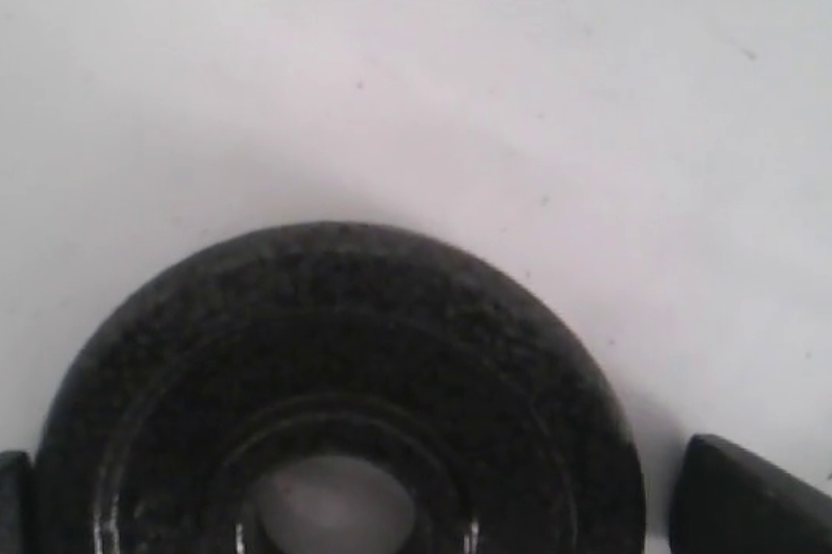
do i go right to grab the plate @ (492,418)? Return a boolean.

True

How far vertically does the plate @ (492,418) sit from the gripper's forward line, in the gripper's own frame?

1.8 cm up

